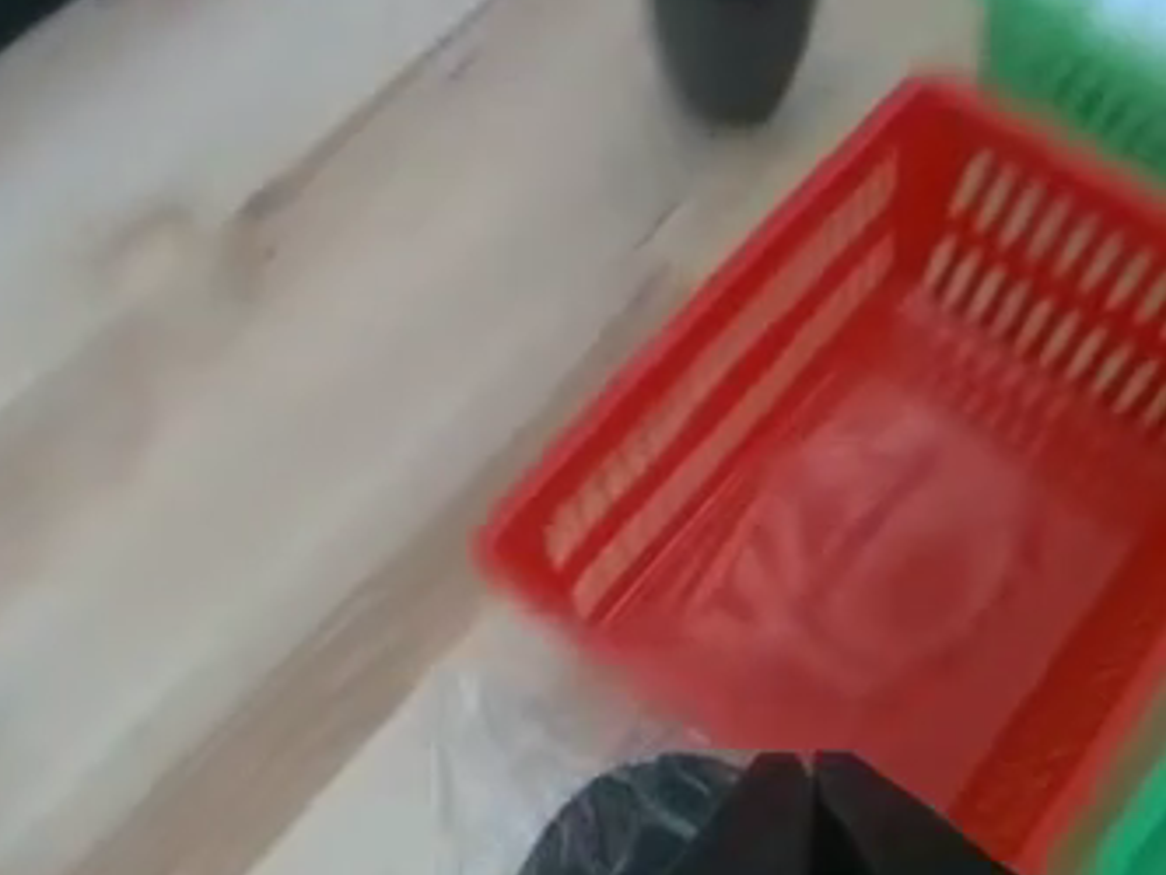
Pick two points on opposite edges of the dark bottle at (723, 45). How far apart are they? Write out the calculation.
Physical size ~ 3.6 cm
Opposite edges: (660, 45), (803, 45)
Size in pixels = 803 - 660 = 143 px
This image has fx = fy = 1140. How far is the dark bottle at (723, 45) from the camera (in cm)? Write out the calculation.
Distance from the camera = focal length * physical size / size in pixels = 1140 * 3.6 / 143 = 28.7 cm
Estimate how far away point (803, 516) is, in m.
0.275
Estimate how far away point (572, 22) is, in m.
0.335
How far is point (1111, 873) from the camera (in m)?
0.191
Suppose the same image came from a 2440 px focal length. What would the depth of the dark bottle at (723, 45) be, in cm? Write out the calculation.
Distance from the camera = focal length * physical size / size in pixels = 2440 * 3.6 / 143 = 61.4 cm
